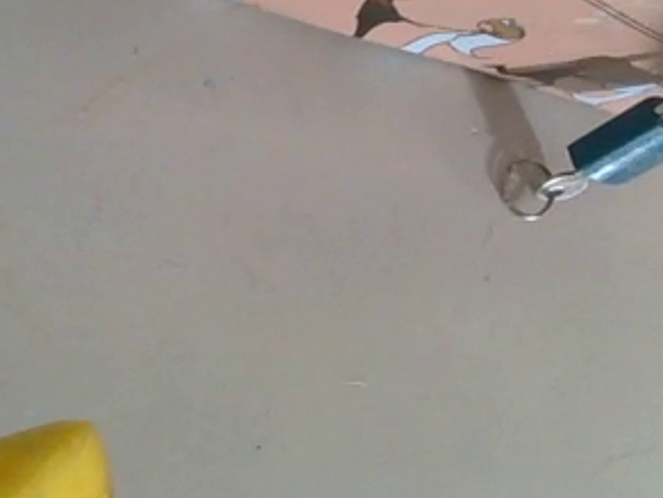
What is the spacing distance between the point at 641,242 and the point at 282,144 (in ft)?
0.382

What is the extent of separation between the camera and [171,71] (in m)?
0.190

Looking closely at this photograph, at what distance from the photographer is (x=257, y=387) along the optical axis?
0.198 m

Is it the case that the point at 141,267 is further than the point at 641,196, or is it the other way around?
the point at 641,196

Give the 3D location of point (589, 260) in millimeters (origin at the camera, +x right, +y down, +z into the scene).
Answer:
(71, 3, 245)

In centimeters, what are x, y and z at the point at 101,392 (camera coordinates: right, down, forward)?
(-4.5, 2.7, 18.2)

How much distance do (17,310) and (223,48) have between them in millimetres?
69

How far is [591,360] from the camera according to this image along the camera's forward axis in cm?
24.4

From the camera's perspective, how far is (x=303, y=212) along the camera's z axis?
0.204 metres

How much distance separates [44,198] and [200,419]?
0.055 m

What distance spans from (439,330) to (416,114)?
0.053m

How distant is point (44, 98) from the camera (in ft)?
0.581

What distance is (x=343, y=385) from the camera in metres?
0.208

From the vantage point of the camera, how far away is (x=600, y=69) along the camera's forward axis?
211 millimetres

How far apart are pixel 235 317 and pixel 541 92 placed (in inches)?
4.15

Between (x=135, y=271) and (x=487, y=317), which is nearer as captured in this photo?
(x=135, y=271)

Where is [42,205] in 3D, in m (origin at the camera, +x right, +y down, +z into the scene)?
(-0.056, -0.009, 0.177)

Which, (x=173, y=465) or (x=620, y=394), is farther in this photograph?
(x=620, y=394)

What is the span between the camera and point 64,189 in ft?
0.587

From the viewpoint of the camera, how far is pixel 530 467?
0.233 m

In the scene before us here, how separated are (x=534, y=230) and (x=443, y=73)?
49mm
